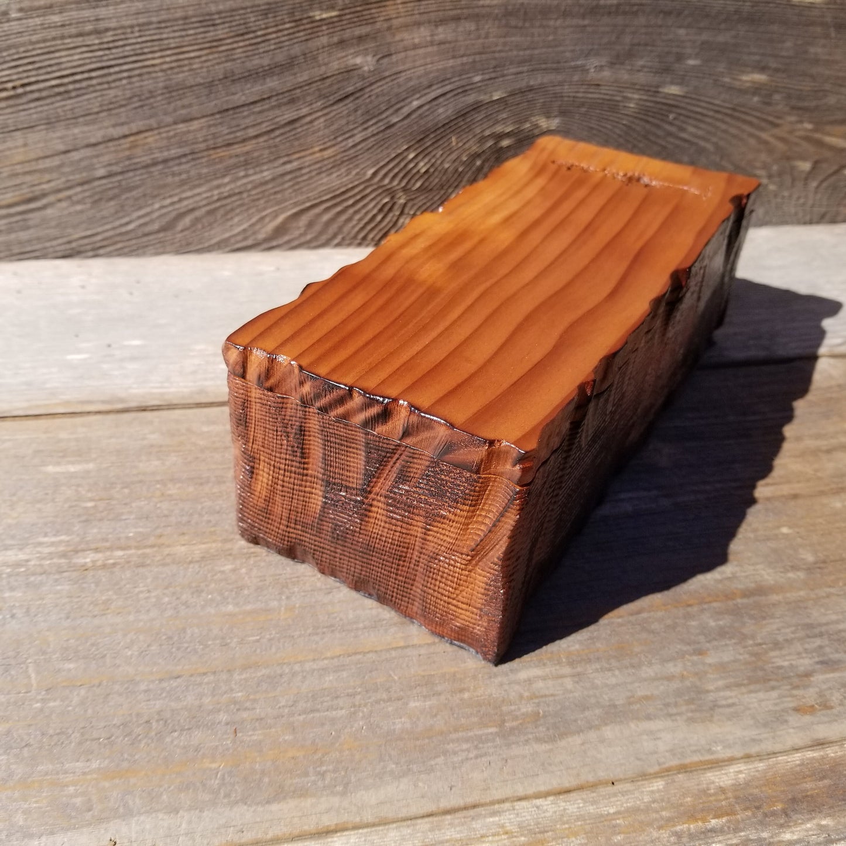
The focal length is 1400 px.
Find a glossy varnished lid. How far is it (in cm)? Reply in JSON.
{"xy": [490, 301], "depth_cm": 42.0}
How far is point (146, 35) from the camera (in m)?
0.532
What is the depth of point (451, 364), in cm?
39.1
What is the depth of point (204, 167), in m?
0.568
